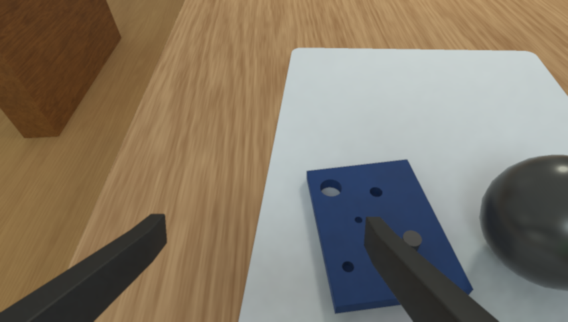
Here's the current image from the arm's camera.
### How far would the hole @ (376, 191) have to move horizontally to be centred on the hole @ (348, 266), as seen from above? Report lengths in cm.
roughly 6 cm

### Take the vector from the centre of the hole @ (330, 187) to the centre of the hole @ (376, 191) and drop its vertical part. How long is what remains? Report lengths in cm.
roughly 3 cm

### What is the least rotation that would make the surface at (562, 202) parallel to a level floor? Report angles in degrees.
roughly 36°

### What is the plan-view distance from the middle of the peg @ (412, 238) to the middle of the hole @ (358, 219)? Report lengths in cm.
roughly 3 cm

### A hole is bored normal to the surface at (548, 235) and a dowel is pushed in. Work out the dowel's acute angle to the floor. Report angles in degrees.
roughly 28°

